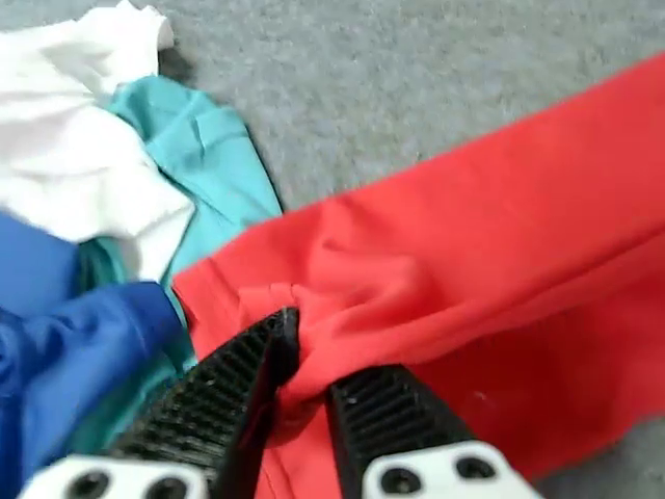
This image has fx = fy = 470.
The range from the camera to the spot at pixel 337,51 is 26.5 centimetres.
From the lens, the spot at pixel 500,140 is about 20.4 centimetres away.
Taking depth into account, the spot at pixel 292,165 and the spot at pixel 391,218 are 7.1 centimetres apart.
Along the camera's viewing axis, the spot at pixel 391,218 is 19.1 centimetres out.
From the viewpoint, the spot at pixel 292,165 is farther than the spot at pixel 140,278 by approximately 3.9 centimetres.
